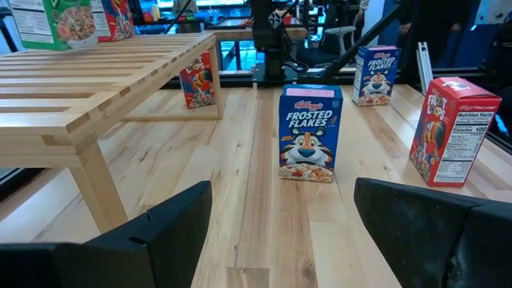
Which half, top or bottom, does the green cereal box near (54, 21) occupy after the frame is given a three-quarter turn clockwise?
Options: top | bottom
bottom
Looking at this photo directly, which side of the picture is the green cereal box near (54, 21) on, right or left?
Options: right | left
left
